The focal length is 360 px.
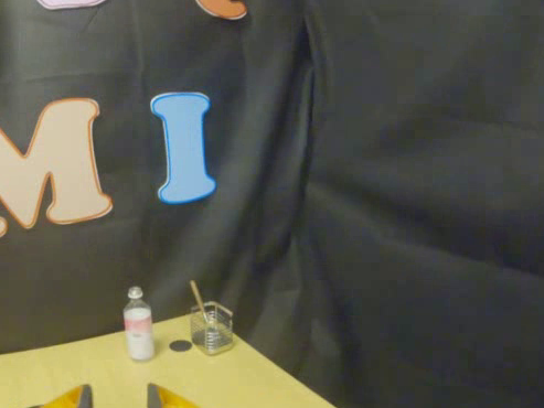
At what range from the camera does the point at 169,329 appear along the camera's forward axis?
0.846 meters

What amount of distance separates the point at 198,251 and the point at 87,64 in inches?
23.93

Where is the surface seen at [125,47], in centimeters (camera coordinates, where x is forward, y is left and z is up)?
(74.5, 31.1, 44.7)

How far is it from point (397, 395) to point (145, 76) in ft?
3.679

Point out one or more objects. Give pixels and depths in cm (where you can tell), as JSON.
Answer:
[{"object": "small bottle", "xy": [138, 324], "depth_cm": 66.2}, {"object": "glass", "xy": [212, 329]}, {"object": "wooden table", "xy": [280, 401], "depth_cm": 56.9}]

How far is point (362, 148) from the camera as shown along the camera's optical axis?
0.959 metres

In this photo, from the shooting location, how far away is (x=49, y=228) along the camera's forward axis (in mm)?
655

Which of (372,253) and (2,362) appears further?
(372,253)

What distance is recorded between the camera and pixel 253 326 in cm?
109.9

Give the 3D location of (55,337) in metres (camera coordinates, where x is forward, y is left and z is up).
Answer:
(0.686, 0.506, -0.378)

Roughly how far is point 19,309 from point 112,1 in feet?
3.010

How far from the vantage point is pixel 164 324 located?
2.862 feet

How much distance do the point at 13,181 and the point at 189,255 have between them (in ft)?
1.625

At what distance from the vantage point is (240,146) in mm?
967

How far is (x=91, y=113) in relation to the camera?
0.694 meters

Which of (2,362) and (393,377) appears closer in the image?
(2,362)

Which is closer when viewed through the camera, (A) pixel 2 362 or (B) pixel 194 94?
(A) pixel 2 362

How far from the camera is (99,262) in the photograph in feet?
2.444
